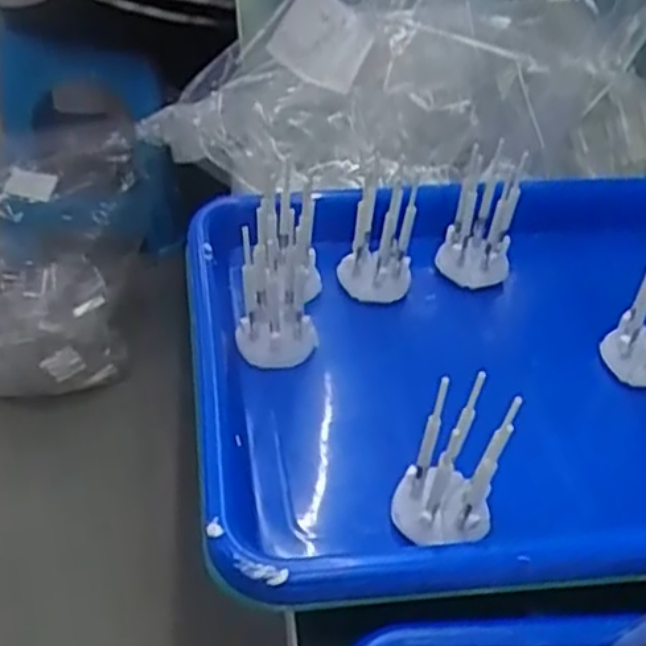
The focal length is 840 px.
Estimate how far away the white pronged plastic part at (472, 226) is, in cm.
45.2
